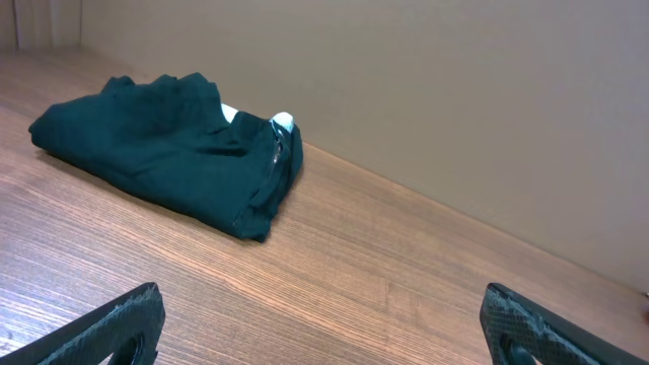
claw tip to the plain black soft-fabric garment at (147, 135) distance: 14.2 inches.
